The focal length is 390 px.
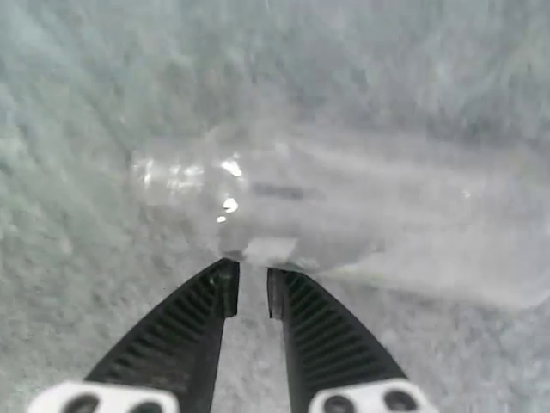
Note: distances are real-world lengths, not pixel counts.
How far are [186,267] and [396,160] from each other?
86 mm

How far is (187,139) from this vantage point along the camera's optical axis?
4.96 inches

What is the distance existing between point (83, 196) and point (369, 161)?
0.10 meters

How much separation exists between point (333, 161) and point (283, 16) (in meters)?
0.05

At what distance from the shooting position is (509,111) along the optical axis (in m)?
0.12

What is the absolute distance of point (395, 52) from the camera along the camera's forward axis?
11.2 centimetres

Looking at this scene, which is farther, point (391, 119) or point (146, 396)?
point (391, 119)

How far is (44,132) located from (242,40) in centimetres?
7.2

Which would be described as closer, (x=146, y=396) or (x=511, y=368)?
(x=146, y=396)

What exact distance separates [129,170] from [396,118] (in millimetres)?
89

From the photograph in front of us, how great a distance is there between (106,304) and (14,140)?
0.227ft

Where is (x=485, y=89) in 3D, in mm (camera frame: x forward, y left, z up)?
(116, -60, 35)

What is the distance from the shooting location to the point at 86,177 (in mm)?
133

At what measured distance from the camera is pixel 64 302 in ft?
0.51

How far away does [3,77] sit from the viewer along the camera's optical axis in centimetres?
12.0

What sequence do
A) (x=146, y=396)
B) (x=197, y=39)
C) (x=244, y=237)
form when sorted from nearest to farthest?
(x=146, y=396) < (x=197, y=39) < (x=244, y=237)

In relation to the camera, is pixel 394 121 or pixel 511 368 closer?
pixel 394 121

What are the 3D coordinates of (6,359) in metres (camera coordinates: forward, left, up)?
(0.171, 0.123, -0.067)

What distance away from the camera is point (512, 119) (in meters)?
0.12

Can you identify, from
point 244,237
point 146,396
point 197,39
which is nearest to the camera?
point 146,396

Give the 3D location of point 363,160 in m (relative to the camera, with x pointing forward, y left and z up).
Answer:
(0.127, -0.026, 0.015)

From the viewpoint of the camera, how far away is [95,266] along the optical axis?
0.15 metres

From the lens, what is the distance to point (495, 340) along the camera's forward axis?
6.18 inches
